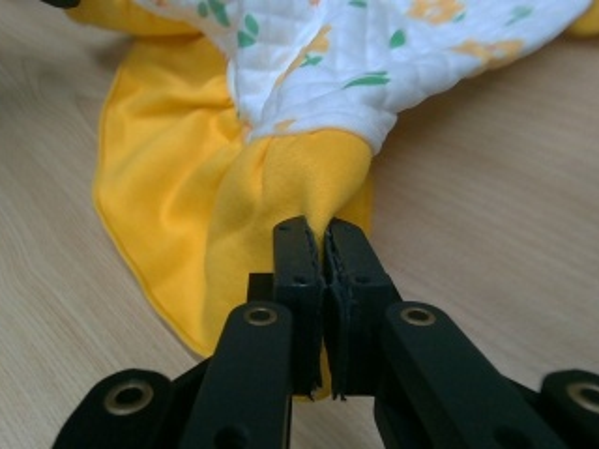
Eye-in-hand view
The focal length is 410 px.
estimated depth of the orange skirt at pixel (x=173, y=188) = 0.177 meters.
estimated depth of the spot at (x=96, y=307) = 0.156 meters.
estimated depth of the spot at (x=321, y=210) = 0.107 meters.
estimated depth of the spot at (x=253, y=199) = 0.123 meters.
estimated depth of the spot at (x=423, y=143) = 0.176 meters.
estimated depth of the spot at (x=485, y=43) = 0.173 meters.
